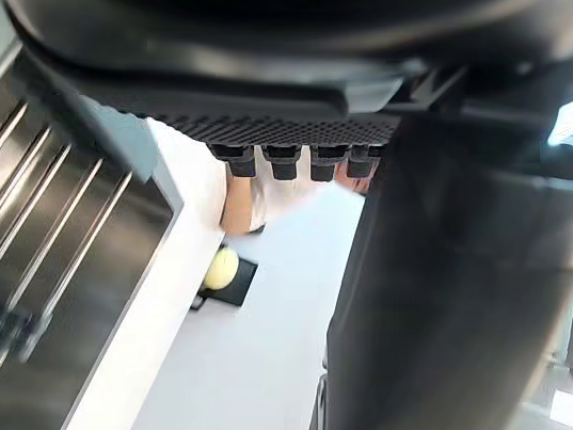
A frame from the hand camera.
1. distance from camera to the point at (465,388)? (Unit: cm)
~5.0 centimetres.
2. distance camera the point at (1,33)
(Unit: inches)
~5.3 inches.
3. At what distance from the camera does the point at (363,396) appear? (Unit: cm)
~5.9 centimetres.
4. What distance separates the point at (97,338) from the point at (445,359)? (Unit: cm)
~45.4 centimetres.
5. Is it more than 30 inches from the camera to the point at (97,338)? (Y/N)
N.
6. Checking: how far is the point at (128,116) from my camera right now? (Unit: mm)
~255 millimetres.
